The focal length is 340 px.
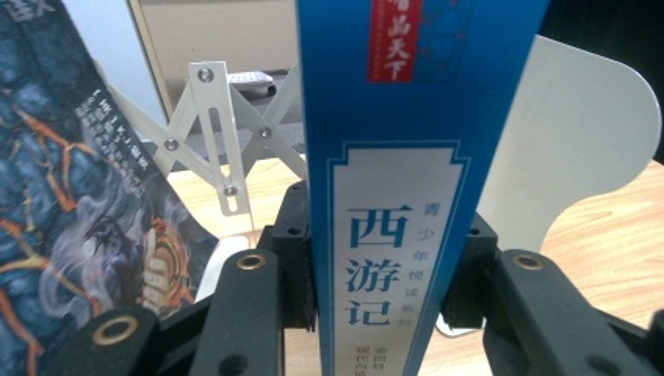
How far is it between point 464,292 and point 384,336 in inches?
0.94

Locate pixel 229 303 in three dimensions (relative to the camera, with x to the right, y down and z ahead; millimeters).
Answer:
(-18, 21, 60)

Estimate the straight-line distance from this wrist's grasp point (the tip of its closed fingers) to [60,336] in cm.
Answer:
14.1

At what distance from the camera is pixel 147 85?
4.268 ft

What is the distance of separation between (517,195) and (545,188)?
0.027m

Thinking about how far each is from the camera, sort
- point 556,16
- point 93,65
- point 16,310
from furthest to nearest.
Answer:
point 556,16 > point 93,65 > point 16,310

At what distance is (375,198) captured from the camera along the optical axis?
62mm

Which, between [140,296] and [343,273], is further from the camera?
[140,296]

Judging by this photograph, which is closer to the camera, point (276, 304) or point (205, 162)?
point (276, 304)

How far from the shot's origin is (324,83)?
0.049 meters

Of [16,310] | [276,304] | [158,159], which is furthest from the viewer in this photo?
[158,159]

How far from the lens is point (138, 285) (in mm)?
199

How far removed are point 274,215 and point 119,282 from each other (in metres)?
0.160

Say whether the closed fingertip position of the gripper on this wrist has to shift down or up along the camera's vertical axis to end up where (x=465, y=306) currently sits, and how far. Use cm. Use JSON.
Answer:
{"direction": "down", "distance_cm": 2.2}

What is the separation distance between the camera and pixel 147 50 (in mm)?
1224

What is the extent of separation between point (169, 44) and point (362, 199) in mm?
1427

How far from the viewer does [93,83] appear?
0.635ft

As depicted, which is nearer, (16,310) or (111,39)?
(16,310)

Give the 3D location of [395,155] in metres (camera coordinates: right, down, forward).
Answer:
(0.011, -0.005, 0.056)

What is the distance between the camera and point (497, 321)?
7.3cm

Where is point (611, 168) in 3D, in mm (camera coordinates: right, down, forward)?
(161, -11, 193)

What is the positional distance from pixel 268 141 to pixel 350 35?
0.231 meters

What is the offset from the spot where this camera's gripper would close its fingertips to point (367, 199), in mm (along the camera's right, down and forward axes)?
(-4, -4, -50)

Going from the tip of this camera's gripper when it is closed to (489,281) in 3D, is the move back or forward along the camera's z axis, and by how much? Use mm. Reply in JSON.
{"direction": "back", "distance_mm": 37}

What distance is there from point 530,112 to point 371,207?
9.07 inches

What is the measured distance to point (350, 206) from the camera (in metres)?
0.063

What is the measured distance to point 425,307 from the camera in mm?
82
